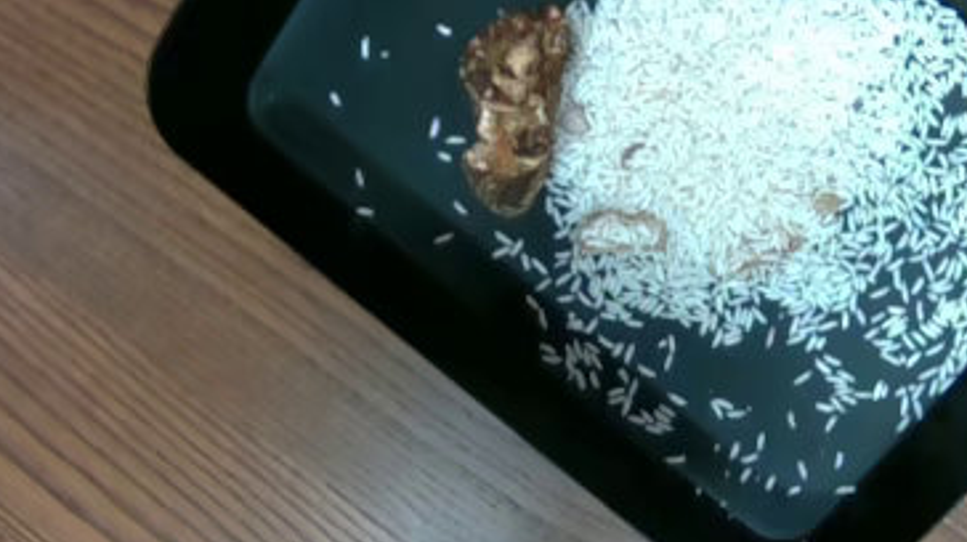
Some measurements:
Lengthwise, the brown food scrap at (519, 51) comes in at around 0.059 m.
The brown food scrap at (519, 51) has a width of 0.025 m.
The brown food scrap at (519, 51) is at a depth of 0.253 m.
